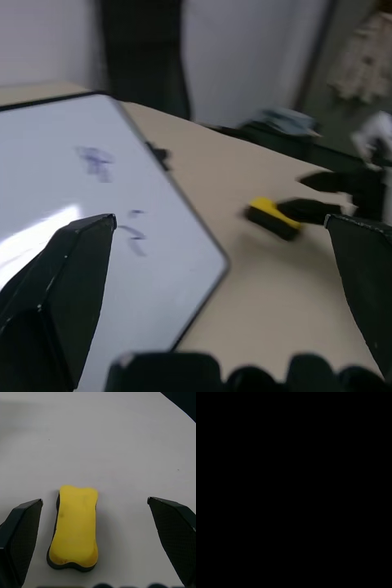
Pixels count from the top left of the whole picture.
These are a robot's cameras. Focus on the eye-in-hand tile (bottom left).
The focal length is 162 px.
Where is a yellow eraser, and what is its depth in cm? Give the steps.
Location: (74, 526)
Endpoints: (71, 568), (79, 487)
Span in the image = sqrt((79 - 71)^2 + (568 - 487)^2) = 81 px
Actual span ≈ 6.4 cm
Depth = focal length * actual span / span in the image = 162 * 6.4 / 81 = 12.8 cm
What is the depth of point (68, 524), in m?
0.121
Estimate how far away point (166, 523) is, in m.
0.083
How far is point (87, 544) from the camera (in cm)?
11.2
